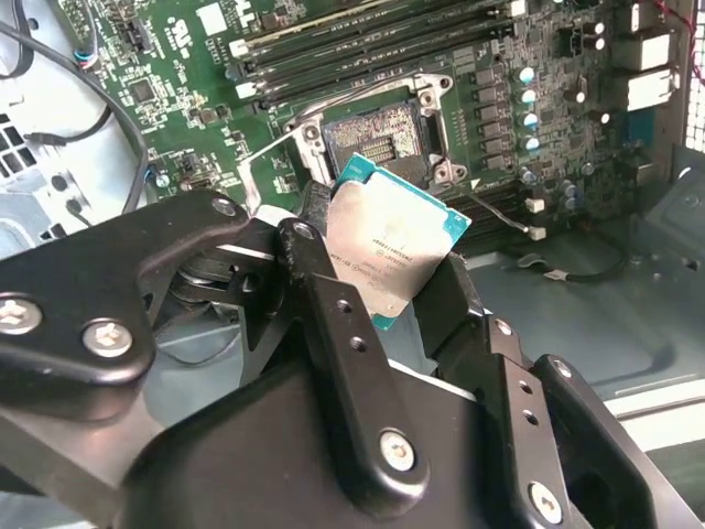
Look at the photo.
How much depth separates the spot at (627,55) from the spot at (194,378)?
46 mm
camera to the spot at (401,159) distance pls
271 mm
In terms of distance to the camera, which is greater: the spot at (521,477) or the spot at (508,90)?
the spot at (508,90)
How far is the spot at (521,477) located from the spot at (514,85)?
244 mm
